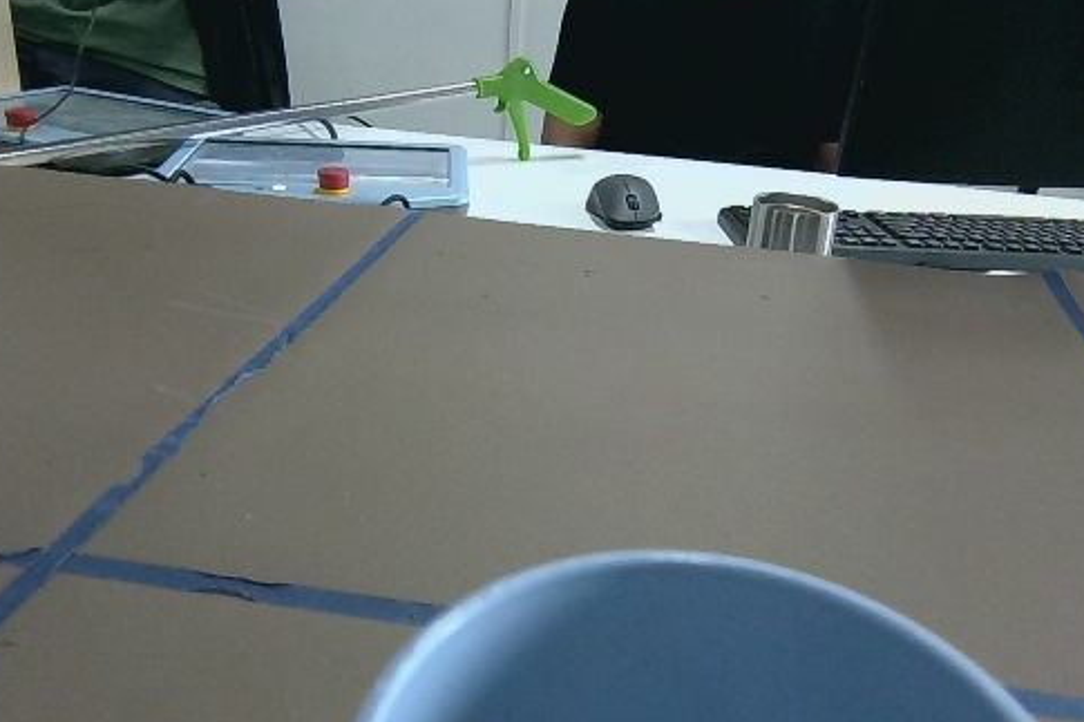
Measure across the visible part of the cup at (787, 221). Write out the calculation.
True span ≈ 5.7 cm
Edges: (749, 218), (833, 226)
Span in the image = √((833 − 749)² + (226 − 218)²) = 84 px
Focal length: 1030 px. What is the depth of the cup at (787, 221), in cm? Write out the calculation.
Distance = focal length × true span / span in the image = 1030 × 5.7 / 84 = 69.9 cm
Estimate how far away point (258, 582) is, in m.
0.311
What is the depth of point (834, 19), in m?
1.452
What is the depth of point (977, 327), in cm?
56.0
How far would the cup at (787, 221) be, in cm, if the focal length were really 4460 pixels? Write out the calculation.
Distance = focal length × true span / span in the image = 4460 × 5.7 / 84 = 302.6 cm
